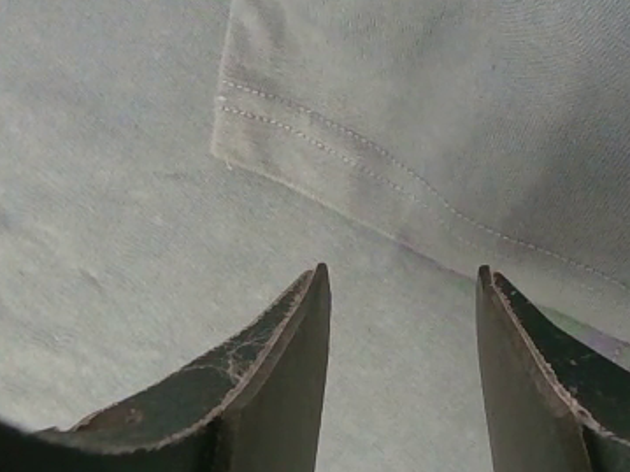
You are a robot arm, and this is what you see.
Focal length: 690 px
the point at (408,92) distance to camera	15.1 cm
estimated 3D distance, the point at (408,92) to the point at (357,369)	8.0 cm
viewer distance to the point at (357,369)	19.1 cm
